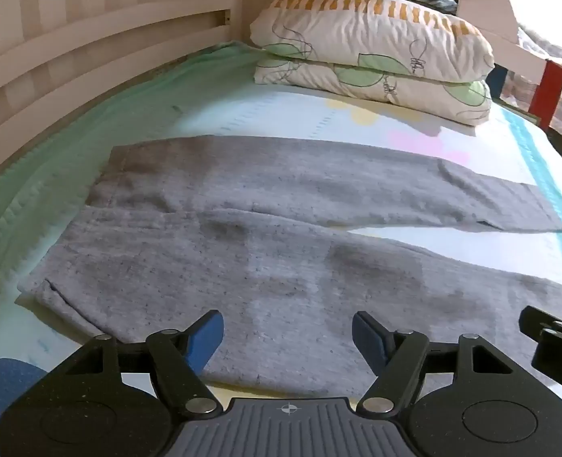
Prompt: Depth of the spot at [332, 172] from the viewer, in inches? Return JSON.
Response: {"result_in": 17.9}

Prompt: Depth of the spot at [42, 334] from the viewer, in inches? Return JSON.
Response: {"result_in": 9.4}

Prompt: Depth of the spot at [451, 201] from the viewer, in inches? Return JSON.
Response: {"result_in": 16.5}

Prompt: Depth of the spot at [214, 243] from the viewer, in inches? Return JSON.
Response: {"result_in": 13.2}

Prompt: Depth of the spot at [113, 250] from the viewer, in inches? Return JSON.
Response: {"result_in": 12.8}

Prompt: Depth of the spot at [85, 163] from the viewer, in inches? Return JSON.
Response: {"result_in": 18.5}

